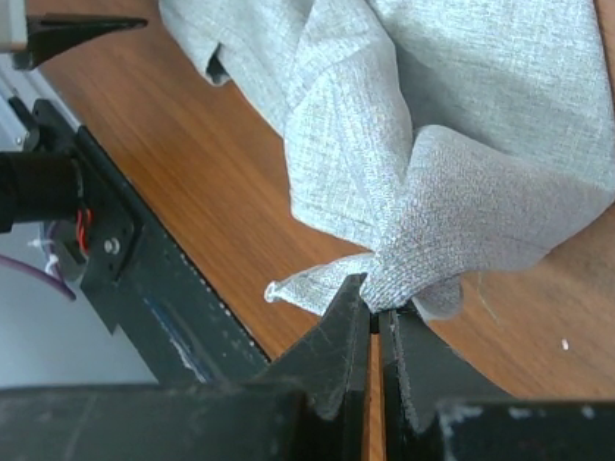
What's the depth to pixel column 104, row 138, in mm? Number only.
539

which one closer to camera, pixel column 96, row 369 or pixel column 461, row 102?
pixel column 461, row 102

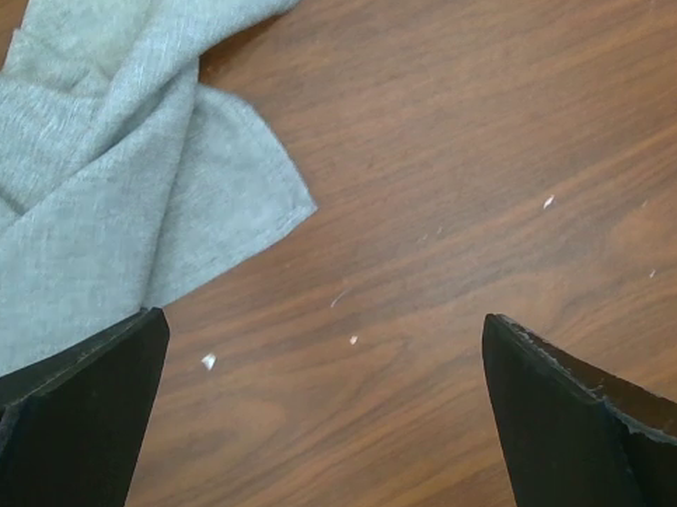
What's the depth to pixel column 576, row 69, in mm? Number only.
337

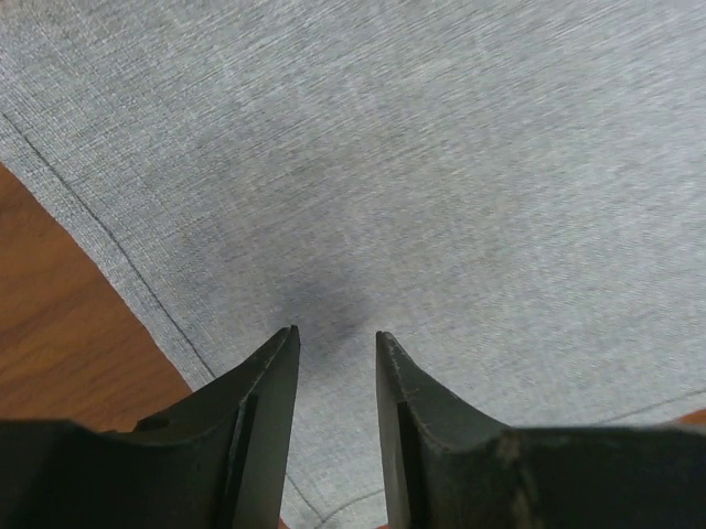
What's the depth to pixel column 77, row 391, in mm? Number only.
176

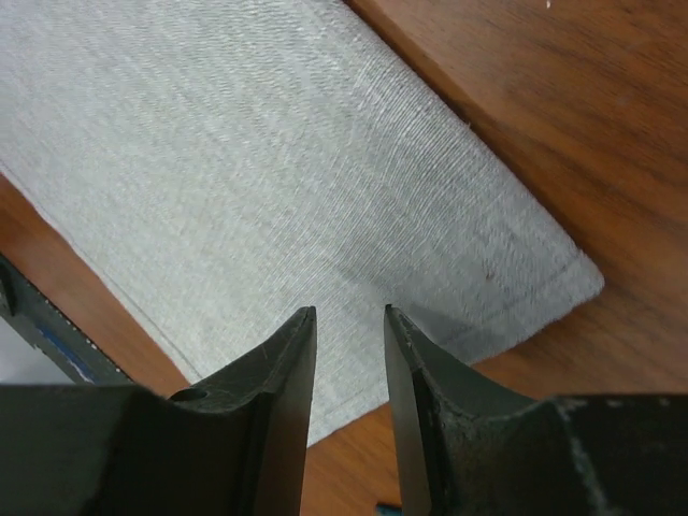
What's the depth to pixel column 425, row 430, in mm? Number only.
69

